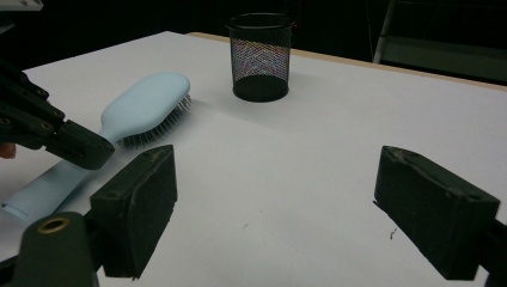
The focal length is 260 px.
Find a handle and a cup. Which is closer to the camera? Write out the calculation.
Handle: pixel (34, 202), depth ≈ 18.9 cm
Cup: pixel (260, 30), depth ≈ 30.0 cm
Depths: 18.9 < 30.0
Answer: handle
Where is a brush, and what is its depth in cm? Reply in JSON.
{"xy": [142, 114], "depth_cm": 26.5}
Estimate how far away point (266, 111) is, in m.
0.339
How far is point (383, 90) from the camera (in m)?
0.382
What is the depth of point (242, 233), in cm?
19.5
